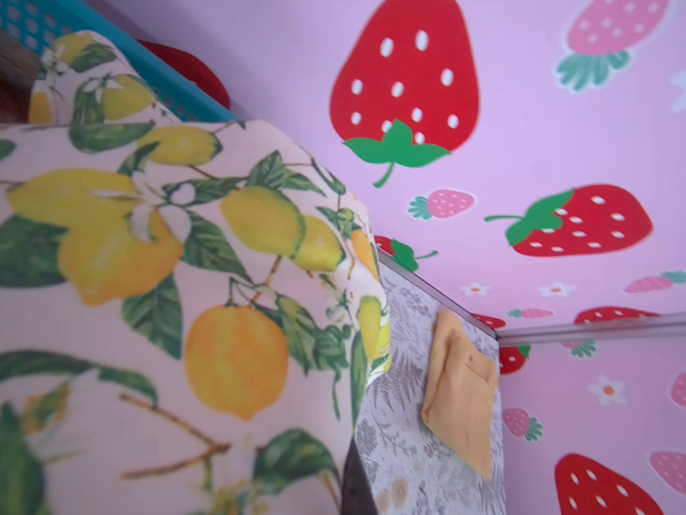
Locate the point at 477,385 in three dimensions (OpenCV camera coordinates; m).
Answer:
(0.281, 0.253, 0.641)

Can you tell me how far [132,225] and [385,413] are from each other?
0.488 metres

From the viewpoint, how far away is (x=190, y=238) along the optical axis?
0.078 meters

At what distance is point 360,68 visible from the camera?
30.9cm

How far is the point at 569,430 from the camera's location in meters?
0.673

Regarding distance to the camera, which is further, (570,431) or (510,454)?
(510,454)

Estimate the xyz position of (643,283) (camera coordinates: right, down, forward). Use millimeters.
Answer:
(534, 44, 559)

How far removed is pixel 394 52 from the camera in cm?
29.4

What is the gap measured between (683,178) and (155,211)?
0.531m

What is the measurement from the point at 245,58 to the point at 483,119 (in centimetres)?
25.3

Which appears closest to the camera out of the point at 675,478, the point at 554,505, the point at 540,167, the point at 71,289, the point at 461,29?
the point at 71,289

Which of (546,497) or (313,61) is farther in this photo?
(546,497)

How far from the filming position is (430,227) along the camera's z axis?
20.05 inches

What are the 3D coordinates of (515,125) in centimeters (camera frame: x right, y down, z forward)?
(18.5, -13.1, 34.0)

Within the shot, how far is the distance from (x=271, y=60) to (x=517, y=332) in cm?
81.9

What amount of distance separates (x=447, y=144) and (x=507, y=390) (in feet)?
2.230

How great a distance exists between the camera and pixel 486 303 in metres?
0.714

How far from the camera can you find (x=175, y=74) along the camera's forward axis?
1.010 ft

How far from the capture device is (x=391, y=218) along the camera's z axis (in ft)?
1.640

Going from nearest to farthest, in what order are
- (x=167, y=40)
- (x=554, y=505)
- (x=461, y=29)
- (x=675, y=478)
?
(x=461, y=29)
(x=167, y=40)
(x=675, y=478)
(x=554, y=505)

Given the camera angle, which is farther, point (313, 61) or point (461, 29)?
point (313, 61)

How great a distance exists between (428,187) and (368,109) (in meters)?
0.142

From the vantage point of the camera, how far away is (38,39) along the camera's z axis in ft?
0.892
